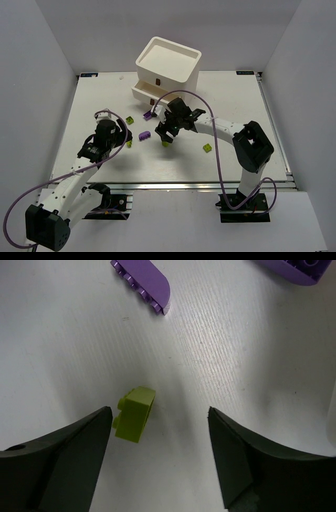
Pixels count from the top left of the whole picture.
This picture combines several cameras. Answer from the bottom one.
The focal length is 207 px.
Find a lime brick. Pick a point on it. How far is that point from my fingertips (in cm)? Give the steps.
Where the fingertips would meet: pixel (159, 412), depth ≈ 14.9 cm
Lime brick: pixel (134, 413), depth ≈ 15.4 cm
Ahead = object depth - fingertip depth = 15.4 - 14.9 = 0.5 cm
Right of the fingertips ≈ -1.9 cm
Down from the fingertips ≈ 0.2 cm
Distance = sqrt(ahead^2 + right^2 + down^2) = sqrt(0.5^2 + (-1.9)^2 + 0.2^2) = 2.0 cm
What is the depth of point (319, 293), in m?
0.196
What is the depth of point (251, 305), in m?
0.199
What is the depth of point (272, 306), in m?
0.199
